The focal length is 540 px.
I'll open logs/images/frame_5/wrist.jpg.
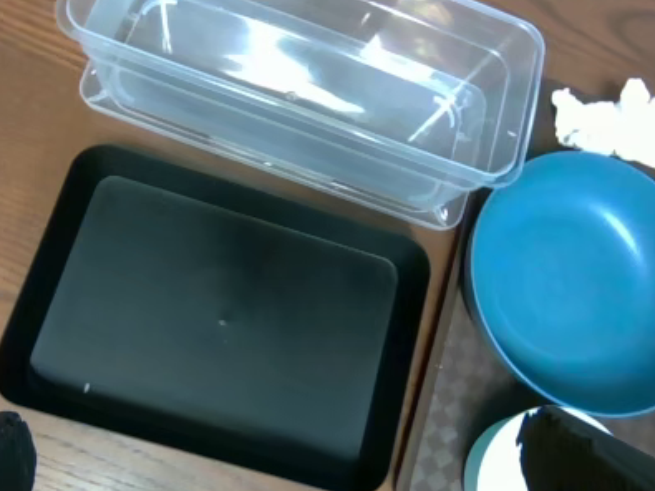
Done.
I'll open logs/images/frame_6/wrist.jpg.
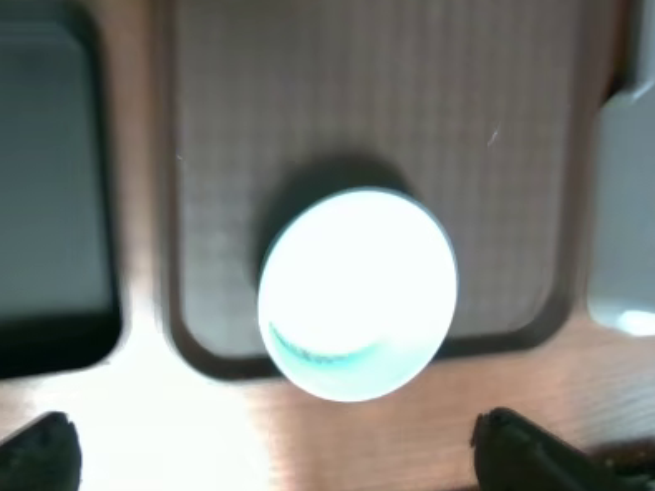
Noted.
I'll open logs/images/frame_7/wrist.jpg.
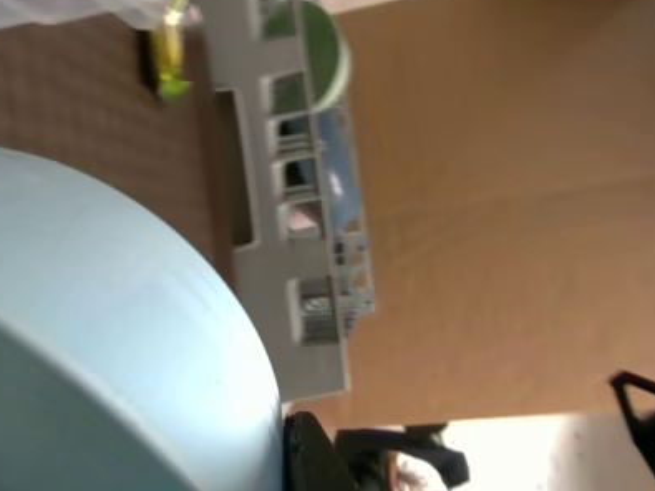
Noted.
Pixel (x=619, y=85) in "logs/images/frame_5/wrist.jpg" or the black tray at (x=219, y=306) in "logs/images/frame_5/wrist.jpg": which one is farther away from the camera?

pixel (x=619, y=85) in "logs/images/frame_5/wrist.jpg"

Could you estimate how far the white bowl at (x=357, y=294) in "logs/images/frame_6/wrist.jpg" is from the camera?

13.7 in

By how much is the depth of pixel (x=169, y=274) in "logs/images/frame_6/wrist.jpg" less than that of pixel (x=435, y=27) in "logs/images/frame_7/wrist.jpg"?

29.0 in

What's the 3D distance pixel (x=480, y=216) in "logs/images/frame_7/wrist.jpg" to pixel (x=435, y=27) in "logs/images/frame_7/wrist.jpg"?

14.4 in

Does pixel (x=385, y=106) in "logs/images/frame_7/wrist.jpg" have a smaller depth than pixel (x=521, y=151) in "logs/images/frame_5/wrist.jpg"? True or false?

false

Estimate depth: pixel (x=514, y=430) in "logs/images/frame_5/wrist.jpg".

15.6 in

